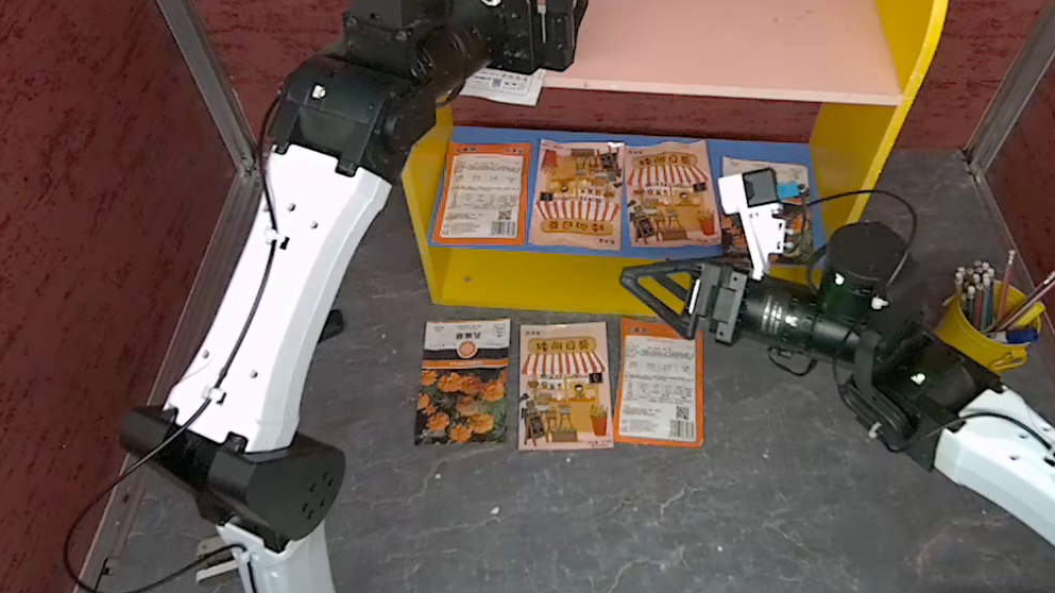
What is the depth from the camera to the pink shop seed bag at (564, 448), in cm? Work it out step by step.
Edges: (516, 450), (612, 447)
True size ≈ 11.5 cm
Size in pixels = √((612 − 516)² + (450 − 447)²) = 96 px
Focal length ≈ 770 px
Depth = focal length × true size ÷ size in pixels = 770 × 11.5 ÷ 96 = 92.2 cm
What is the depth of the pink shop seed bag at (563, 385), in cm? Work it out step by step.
Edges: (516, 385), (610, 385)
True size ≈ 11.8 cm
Size in pixels = 610 − 516 = 94 px
Depth = focal length × true size ÷ size in pixels = 770 × 11.8 ÷ 94 = 96.7 cm
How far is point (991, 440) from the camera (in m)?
0.513
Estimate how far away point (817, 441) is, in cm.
93.0
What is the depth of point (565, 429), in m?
0.932
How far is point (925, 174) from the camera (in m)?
1.213
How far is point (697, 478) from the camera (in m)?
0.901
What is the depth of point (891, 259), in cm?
54.7
